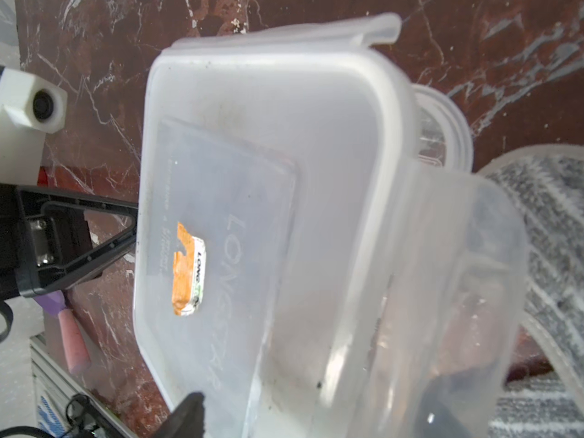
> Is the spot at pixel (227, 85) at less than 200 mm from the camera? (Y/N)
Y
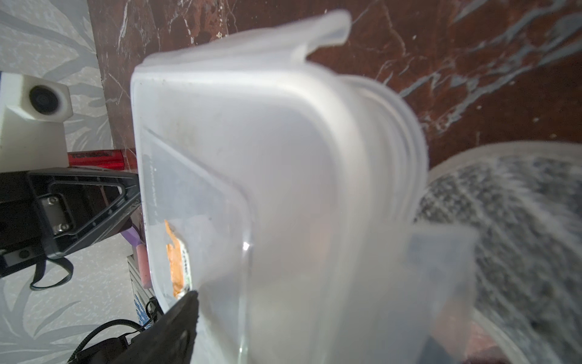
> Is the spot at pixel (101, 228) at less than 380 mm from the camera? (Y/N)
Y
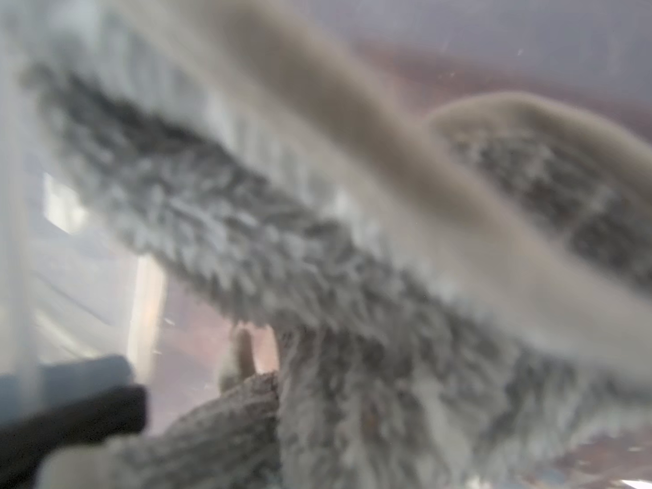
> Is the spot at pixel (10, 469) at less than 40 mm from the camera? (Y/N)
N
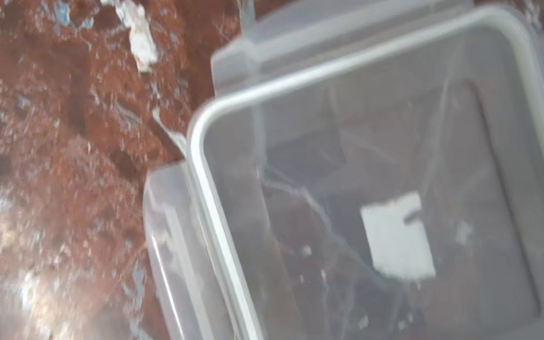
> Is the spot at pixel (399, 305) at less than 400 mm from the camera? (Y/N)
Y
